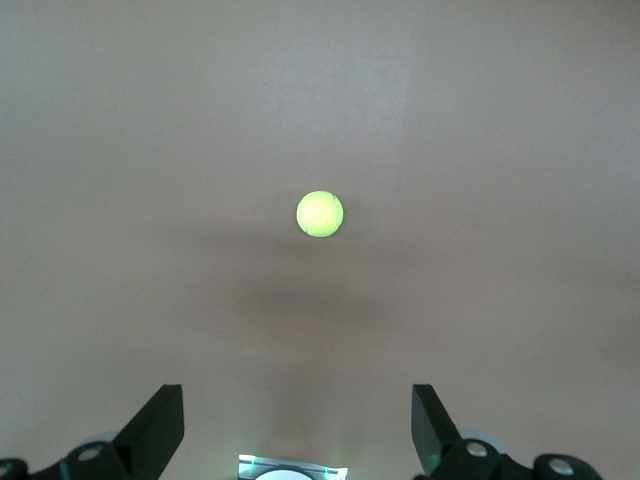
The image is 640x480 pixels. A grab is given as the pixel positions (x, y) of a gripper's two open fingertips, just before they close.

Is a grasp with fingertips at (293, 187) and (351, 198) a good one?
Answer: No

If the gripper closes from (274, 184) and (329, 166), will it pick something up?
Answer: No

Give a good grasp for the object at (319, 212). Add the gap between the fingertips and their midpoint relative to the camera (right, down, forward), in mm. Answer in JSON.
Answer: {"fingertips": [[291, 209], [349, 215]], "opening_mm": 82, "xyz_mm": [-3, -45, 548]}

